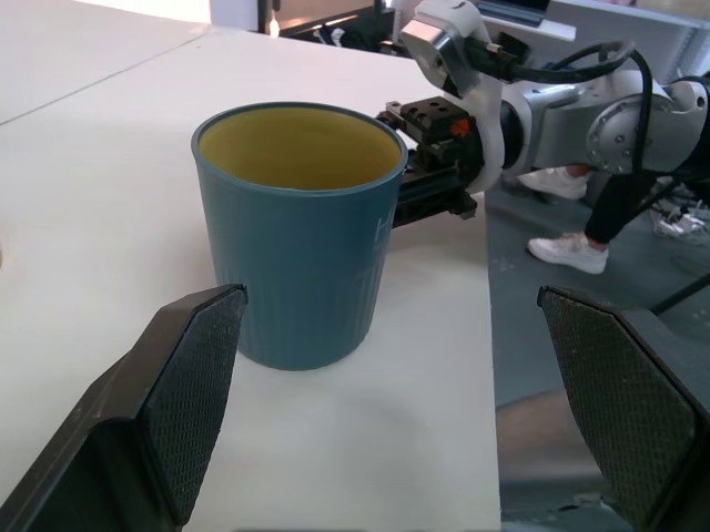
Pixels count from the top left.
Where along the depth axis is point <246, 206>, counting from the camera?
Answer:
~15 centimetres
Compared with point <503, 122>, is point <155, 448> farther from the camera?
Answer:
no
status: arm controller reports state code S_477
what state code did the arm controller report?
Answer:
the arm controller reported state code S_477.
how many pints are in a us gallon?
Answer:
8 pints
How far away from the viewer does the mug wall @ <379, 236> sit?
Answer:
~18 centimetres
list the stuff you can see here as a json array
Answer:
["cup", "white table", "robot arm", "black gripper", "gripper jaws", "cables", "shoes", "grey floor"]
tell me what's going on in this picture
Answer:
a blue-teal cup with a yellowish inside stands on a white table, between the dark jaws of the gripper holding the camera. a white and grey robot arm with a black gripper reaches in right beside the cup. behind it there's a grey floor, some cables and part of a person's legs.
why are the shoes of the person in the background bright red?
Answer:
they're actually white
